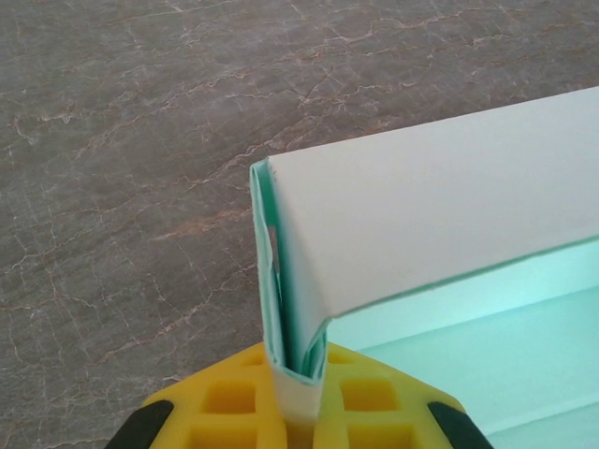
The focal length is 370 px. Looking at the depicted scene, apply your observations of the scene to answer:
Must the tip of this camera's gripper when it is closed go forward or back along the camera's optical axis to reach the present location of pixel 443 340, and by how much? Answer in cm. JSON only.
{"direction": "forward", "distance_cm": 4.9}

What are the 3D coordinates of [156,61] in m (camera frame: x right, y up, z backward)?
(-0.106, 0.126, -0.281)

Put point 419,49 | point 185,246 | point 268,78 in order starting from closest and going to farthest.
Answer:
point 185,246, point 268,78, point 419,49

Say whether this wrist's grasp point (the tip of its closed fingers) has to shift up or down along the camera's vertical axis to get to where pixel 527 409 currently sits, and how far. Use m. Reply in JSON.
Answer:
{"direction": "down", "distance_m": 0.034}

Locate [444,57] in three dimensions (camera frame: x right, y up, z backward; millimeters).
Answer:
(127, 143, -311)

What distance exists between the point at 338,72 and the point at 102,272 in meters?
0.223

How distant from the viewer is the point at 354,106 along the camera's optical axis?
0.277m

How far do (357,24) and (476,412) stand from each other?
0.307m

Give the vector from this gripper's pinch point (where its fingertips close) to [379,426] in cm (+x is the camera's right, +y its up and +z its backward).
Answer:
(1.2, 0.3, 3.6)

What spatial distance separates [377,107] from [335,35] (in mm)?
84

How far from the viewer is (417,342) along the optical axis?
0.144 metres

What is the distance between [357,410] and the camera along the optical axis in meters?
0.071

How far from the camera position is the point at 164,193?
9.09 inches

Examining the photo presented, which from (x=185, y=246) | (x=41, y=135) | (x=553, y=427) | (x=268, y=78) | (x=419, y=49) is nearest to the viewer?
(x=553, y=427)

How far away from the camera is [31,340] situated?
18.7 cm

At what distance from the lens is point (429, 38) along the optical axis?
320 mm

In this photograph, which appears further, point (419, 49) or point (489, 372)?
point (419, 49)

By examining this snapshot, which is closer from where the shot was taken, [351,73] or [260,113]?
[260,113]

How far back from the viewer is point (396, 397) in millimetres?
68

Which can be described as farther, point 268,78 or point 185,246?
point 268,78

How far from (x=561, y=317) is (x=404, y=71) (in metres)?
0.225

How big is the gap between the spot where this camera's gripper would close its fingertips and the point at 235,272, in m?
0.124

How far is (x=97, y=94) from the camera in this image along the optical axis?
0.860ft

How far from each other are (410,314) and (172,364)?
12.4 cm

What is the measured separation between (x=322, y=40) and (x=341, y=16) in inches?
1.54

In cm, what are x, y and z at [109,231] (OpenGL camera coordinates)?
(-10.9, -0.4, -21.7)

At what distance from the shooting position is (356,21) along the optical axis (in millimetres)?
322
